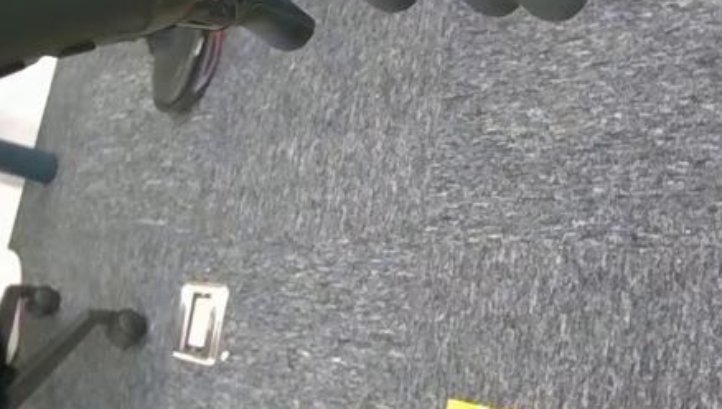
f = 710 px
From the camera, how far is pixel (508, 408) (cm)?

56.4 centimeters.

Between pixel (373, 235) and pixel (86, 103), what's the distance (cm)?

79.1 centimeters.

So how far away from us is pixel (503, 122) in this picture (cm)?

64.2 centimeters.

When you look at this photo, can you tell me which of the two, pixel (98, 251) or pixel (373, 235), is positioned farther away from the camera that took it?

Pixel (98, 251).

